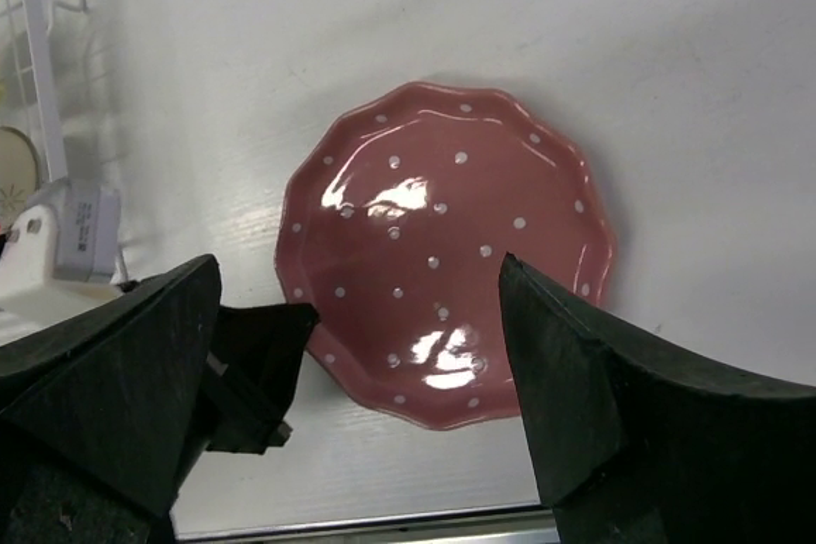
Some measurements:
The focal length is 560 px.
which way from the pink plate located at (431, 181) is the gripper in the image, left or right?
Left.
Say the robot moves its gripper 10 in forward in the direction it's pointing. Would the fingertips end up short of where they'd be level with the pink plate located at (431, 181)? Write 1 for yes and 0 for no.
0
